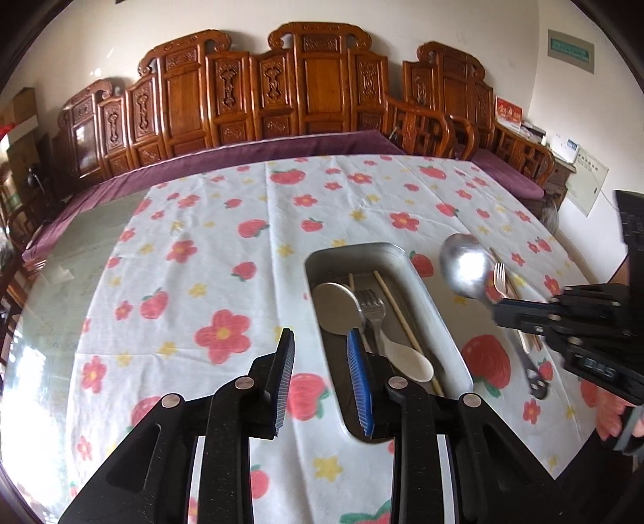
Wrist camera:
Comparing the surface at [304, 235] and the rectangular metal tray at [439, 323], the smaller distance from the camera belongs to the rectangular metal tray at [439, 323].
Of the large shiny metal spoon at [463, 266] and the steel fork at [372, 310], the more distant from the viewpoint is the steel fork.
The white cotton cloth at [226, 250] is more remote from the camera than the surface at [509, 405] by 16.5 centimetres.
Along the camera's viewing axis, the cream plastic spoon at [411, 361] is 22.9 centimetres out.
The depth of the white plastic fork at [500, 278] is 32.0 centimetres.
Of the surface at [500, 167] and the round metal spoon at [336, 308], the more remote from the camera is the surface at [500, 167].
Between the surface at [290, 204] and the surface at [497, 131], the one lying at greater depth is the surface at [497, 131].
